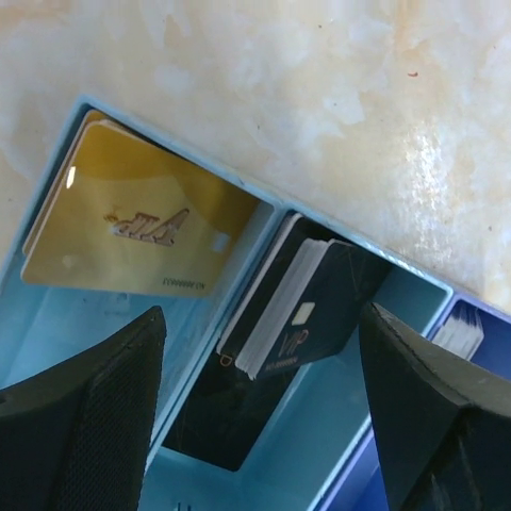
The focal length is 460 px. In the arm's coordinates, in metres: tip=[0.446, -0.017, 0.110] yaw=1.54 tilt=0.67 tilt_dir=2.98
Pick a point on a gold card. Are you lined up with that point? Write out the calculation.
Gold card: pixel (146, 218)
Spot straight below the gripper: (261, 304)
Gap right in the picture ≈ -0.039 m
Gap up in the picture ≈ 0.029 m
Picture right, in the arm's axes = (cos(yaw), sin(yaw)) = (cos(1.54), sin(1.54)) = (0.031, 1.000)
Picture up, in the arm's axes = (-sin(yaw), cos(yaw)) = (-1.000, 0.031)
Move = gap right × picture right + gap up × picture up = -0.039 × (0.031, 1.000) + 0.029 × (-1.000, 0.031) = (-0.030, -0.038) m
New position = tip + move = (0.446, -0.017) + (-0.030, -0.038) = (0.416, -0.055) m
Length of the move = √((-0.030)² + (-0.038)²) = 0.048 m
Lined up (within 0.02 m)? 0.048 ≥ 0.02, so no
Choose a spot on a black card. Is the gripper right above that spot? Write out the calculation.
Black card: pixel (349, 274)
Spot straight below the gripper: (261, 304)
Gap right in the picture ≈ 0.035 m
Gap up in the picture ≈ 0.006 m
Picture right, in the arm's axes = (cos(yaw), sin(yaw)) = (cos(1.54), sin(1.54)) = (0.031, 1.000)
Picture up, in the arm's axes = (-sin(yaw), cos(yaw)) = (-1.000, 0.031)
Move = gap right × picture right + gap up × picture up = 0.035 × (0.031, 1.000) + 0.006 × (-1.000, 0.031) = (-0.005, 0.035) m
New position = tip + move = (0.446, -0.017) + (-0.005, 0.035) = (0.441, 0.018) m
Length of the move = √((-0.005)² + 0.035²) = 0.035 m
Lined up (within 0.02 m)? 0.035 ≥ 0.02, so no
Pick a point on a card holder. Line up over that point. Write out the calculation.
Card holder: pixel (43, 322)
Spot straight below the gripper: (261, 304)
Gap right in the picture ≈ -0.102 m
Gap up in the picture ≈ -0.031 m
Picture right, in the arm's axes = (cos(yaw), sin(yaw)) = (cos(1.54), sin(1.54)) = (0.031, 1.000)
Picture up, in the arm's axes = (-sin(yaw), cos(yaw)) = (-1.000, 0.031)
Move = gap right × picture right + gap up × picture up = -0.102 × (0.031, 1.000) + (-0.031) × (-1.000, 0.031) = (0.028, -0.103) m
New position = tip + move = (0.446, -0.017) + (0.028, -0.103) = (0.474, -0.120) m
Length of the move = √(0.028² + (-0.103)²) = 0.107 m
Lined up already (within 0.02 m)? 0.107 ≥ 0.02, so no
